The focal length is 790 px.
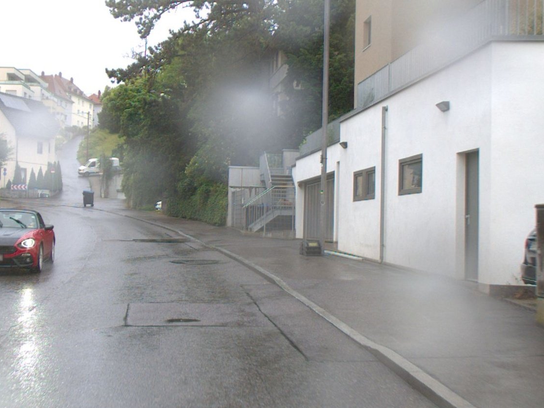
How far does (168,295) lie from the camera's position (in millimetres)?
12360

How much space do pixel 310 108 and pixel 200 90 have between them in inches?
260

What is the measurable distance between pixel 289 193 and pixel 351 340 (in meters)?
29.7

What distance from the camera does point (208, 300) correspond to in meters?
11.9

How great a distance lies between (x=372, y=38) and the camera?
29.1 meters

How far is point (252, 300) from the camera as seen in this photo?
11.9 meters

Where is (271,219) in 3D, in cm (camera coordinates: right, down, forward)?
(-2, 62, 3350)

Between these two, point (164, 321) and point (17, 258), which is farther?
point (17, 258)

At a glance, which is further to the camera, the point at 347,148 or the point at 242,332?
the point at 347,148

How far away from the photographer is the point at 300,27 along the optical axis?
37.2 meters

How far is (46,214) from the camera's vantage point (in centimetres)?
1572

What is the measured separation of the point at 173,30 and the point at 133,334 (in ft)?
114

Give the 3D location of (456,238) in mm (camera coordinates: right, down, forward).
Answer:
(3181, 564, 13899)

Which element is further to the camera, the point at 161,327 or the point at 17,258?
the point at 17,258

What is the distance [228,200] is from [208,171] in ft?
17.0

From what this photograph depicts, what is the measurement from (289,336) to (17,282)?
8.33m

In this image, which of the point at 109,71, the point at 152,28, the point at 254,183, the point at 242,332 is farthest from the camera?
the point at 109,71

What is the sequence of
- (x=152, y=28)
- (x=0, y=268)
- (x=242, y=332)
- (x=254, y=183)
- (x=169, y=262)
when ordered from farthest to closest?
(x=152, y=28)
(x=254, y=183)
(x=169, y=262)
(x=0, y=268)
(x=242, y=332)

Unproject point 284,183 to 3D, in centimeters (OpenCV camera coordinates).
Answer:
(59, -97, 3860)

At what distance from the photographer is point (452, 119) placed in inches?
558

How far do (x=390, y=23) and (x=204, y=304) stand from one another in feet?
59.0

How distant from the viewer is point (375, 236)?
1862 centimetres

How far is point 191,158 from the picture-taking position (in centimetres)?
4925
